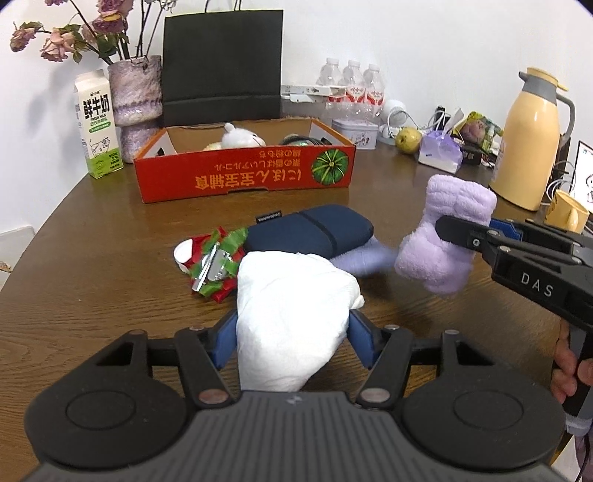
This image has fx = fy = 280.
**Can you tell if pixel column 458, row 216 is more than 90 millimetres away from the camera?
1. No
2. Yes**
2

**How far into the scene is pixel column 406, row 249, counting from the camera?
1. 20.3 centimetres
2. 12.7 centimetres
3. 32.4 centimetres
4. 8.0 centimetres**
1

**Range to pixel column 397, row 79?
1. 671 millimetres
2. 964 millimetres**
1

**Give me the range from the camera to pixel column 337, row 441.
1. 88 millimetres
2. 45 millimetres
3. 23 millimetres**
2

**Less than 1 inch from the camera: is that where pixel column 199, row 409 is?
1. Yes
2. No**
2

